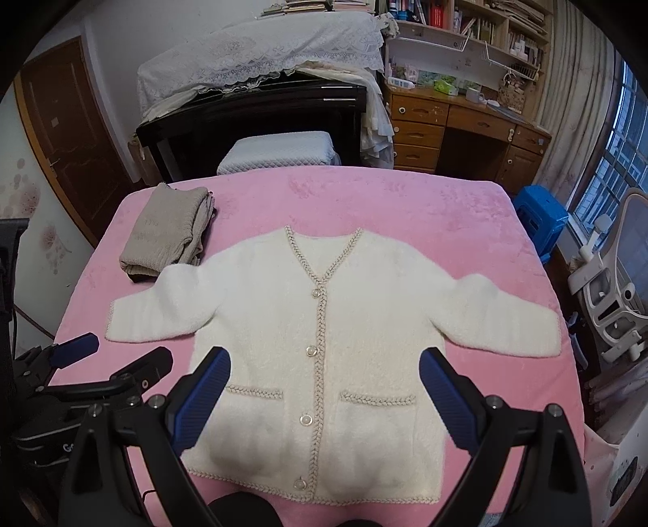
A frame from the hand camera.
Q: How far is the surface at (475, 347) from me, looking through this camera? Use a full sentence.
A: Relative to the camera, the surface at (475, 347) sits at a depth of 44.9cm.
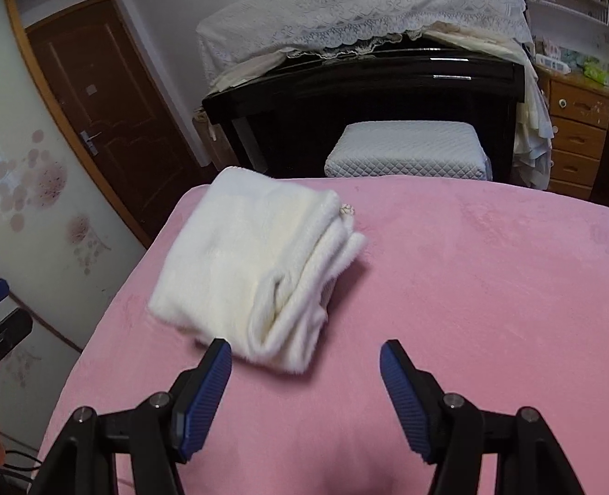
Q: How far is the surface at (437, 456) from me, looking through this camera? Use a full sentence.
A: Relative to the camera, the surface at (437, 456) sits at a depth of 5.7cm.
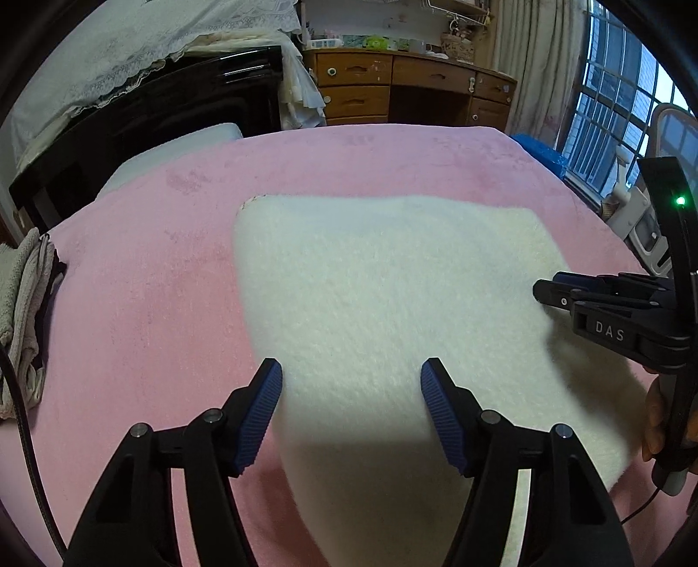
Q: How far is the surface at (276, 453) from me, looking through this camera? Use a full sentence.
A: Relative to the camera, the surface at (276, 453) sits at a depth of 15.7cm.
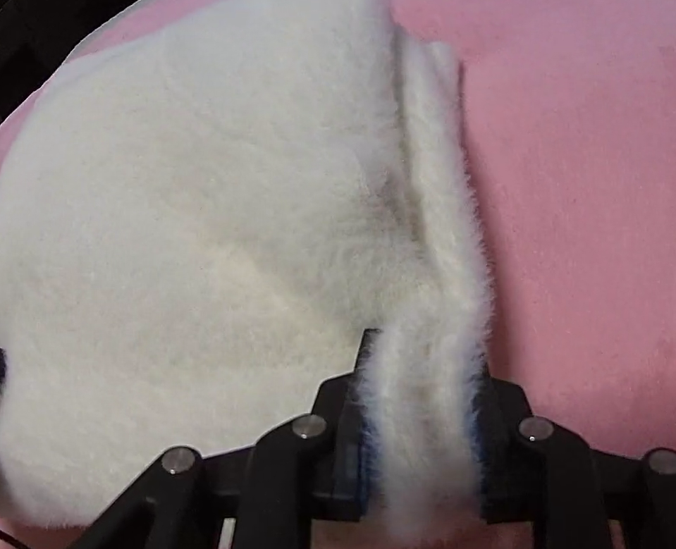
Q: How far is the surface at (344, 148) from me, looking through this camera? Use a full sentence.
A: Relative to the camera, the surface at (344, 148) sits at a depth of 13.5cm.
